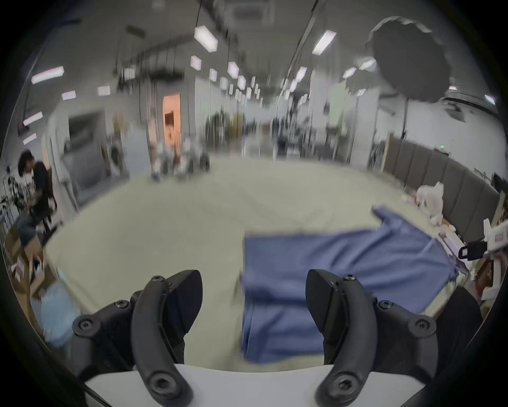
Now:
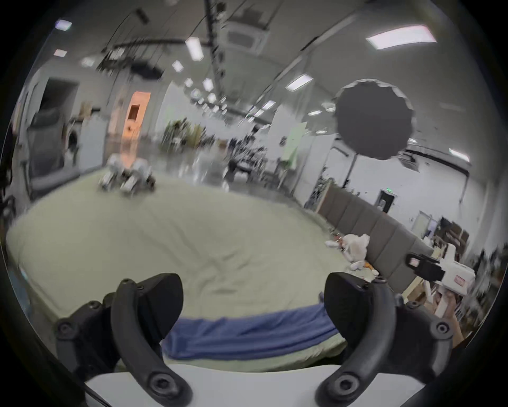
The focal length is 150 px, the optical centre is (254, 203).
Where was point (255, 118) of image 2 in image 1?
[290, 92]
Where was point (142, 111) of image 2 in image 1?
[177, 114]
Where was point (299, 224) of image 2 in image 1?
[370, 181]
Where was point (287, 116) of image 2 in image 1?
[323, 80]
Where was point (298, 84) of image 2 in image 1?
[323, 45]
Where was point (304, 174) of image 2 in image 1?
[357, 139]
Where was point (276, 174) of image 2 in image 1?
[328, 144]
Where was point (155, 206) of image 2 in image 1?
[215, 180]
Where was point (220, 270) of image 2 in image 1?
[305, 230]
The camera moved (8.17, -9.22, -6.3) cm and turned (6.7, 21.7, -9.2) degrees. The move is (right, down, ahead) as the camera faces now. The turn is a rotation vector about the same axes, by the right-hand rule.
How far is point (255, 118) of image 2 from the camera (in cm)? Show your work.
In image 1: (290, 92)
Lens distortion: too large to triangulate
Depth ≈ 694.8 cm
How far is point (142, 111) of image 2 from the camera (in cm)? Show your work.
In image 1: (177, 114)
Lens distortion: too large to triangulate
Depth ≈ 462.6 cm
